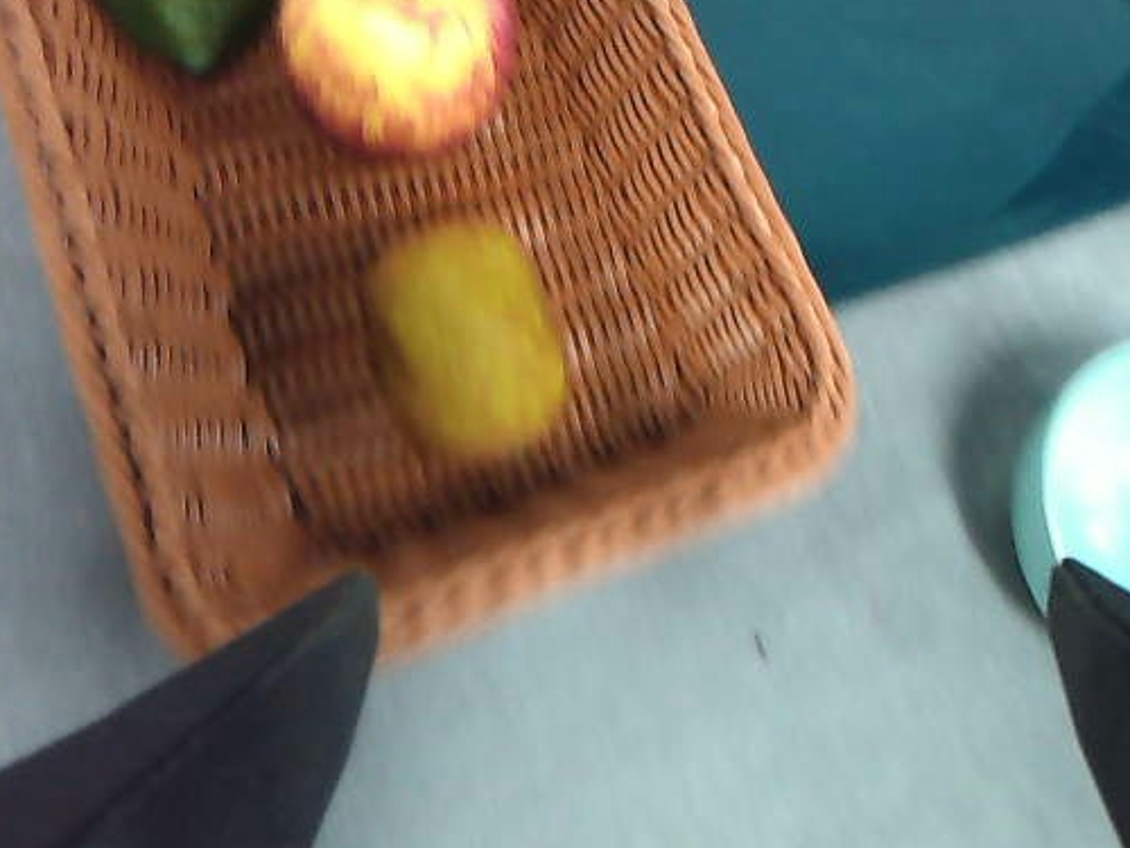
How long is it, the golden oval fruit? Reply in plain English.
In real life, the golden oval fruit is about 7 centimeters long.
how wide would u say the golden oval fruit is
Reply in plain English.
In reality, the golden oval fruit is 5 centimeters wide.
